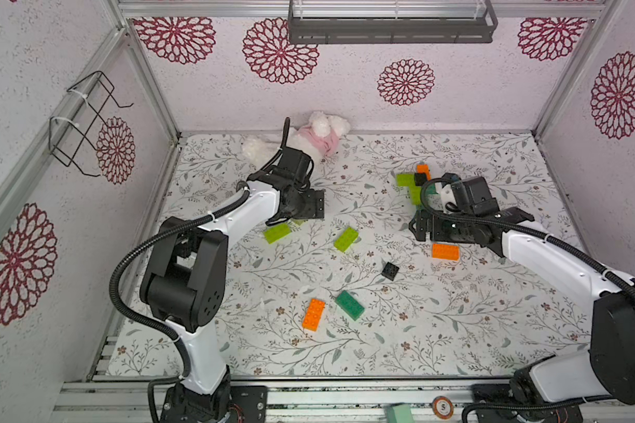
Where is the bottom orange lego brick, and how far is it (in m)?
(311, 318), 0.856 m
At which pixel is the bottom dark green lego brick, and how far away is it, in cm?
(348, 304), 87.7 cm
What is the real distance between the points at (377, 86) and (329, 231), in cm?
46.1
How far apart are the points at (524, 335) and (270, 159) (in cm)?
66.9
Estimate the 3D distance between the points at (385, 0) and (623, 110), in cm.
63.4
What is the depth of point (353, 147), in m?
1.201
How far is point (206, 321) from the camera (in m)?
0.513
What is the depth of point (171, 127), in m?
1.232
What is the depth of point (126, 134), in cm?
101.8
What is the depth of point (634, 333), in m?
0.431
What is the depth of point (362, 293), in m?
0.910
